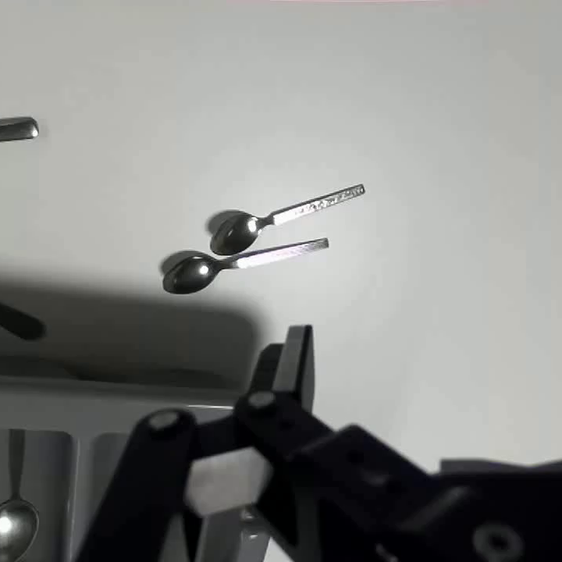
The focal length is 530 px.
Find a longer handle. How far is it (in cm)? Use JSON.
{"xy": [323, 201], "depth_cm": 43.2}
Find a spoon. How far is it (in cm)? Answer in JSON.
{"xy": [236, 232], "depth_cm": 41.4}
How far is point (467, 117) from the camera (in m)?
0.429
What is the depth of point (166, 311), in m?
0.441
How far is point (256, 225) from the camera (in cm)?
42.4
